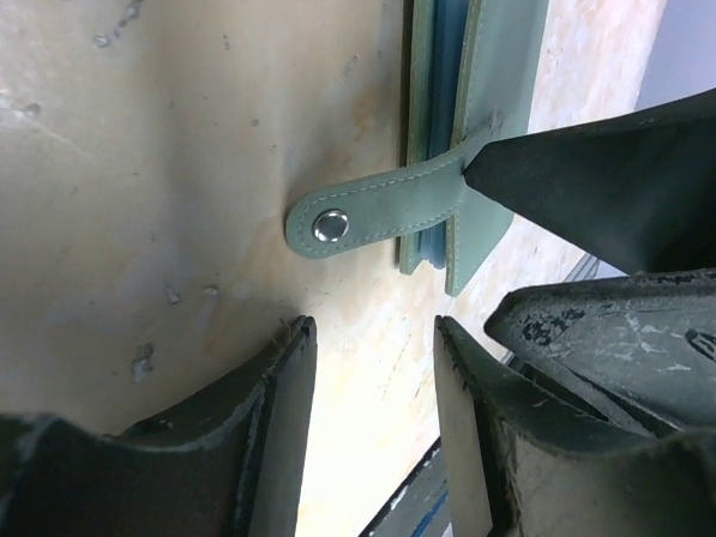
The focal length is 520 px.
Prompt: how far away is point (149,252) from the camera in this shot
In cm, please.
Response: 10.1 centimetres.

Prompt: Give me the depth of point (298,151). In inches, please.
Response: 5.0 inches.

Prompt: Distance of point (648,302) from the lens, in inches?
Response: 3.5 inches.

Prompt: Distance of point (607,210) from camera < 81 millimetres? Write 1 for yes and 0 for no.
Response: 0

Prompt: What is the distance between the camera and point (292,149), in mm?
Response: 124 millimetres.

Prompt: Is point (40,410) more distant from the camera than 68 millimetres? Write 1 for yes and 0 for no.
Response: 1

